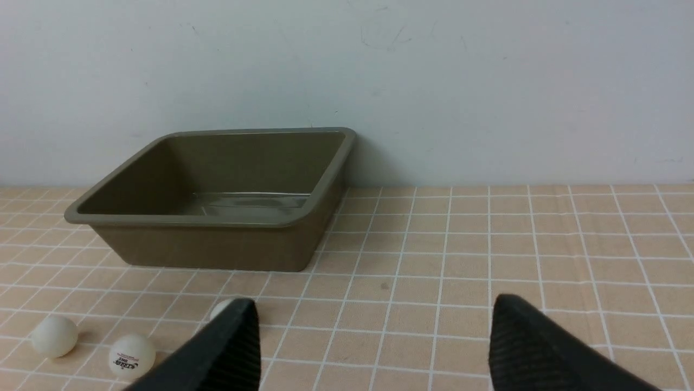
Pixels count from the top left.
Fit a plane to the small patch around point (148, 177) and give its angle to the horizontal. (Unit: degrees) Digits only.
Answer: 79
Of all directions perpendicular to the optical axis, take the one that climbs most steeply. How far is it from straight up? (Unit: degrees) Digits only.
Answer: 30
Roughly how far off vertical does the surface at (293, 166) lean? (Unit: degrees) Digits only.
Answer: 7
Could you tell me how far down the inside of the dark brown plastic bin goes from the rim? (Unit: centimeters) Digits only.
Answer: 9.1
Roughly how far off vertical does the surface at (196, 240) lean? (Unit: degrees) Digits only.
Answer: 15
